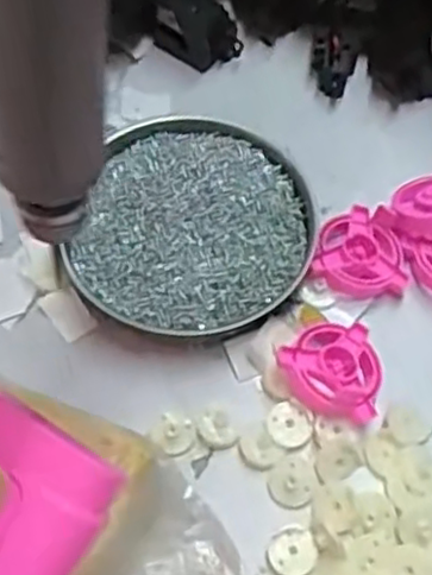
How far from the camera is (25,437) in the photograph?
0.880 feet

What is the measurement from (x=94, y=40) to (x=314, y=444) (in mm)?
244

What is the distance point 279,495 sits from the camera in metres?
0.387

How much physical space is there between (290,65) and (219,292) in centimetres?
18.1

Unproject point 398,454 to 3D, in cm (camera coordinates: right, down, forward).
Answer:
(8.9, 8.2, 39.1)

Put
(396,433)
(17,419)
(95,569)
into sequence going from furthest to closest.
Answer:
(396,433) > (95,569) > (17,419)

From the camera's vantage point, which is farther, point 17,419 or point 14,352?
point 14,352

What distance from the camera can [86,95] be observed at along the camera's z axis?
9.09 inches

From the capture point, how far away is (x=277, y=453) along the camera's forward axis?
394mm

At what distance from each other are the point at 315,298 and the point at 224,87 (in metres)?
0.158

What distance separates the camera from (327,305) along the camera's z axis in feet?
1.416

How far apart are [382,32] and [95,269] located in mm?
236

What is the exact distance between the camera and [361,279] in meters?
0.431

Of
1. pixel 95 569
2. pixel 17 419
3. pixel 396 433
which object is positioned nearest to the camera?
pixel 17 419

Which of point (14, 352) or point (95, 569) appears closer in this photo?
point (95, 569)

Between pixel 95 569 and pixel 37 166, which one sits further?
pixel 95 569

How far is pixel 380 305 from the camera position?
1.434ft

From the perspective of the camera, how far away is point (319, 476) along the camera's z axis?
15.26 inches

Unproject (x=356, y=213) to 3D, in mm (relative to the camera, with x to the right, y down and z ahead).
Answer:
(78, -41, 449)

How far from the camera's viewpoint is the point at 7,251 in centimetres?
44.8

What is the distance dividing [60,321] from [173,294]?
6.3 cm

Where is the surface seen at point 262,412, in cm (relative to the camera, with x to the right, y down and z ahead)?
(2.4, 6.3, 40.8)

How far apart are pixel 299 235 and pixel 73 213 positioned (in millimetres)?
207
